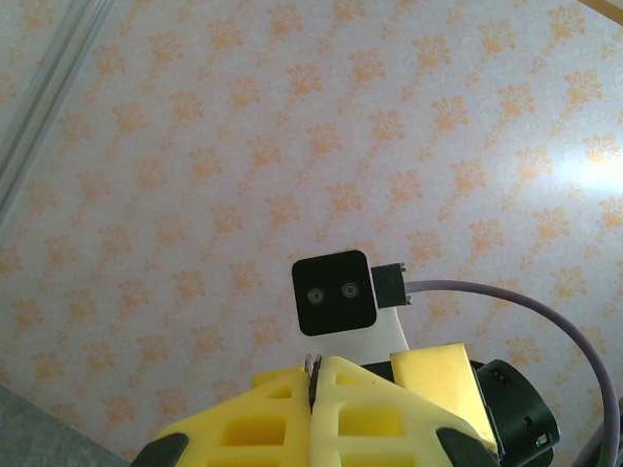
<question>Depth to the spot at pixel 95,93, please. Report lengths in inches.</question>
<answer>25.2 inches</answer>
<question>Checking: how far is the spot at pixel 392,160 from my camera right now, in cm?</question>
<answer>62.1 centimetres</answer>
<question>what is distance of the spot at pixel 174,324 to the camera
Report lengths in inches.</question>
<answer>26.2 inches</answer>
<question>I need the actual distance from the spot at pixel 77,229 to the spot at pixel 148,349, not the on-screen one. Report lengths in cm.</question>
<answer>22.8 centimetres</answer>
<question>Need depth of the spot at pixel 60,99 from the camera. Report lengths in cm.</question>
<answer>63.5 centimetres</answer>
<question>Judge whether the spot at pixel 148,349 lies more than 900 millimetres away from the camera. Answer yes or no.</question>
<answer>No</answer>
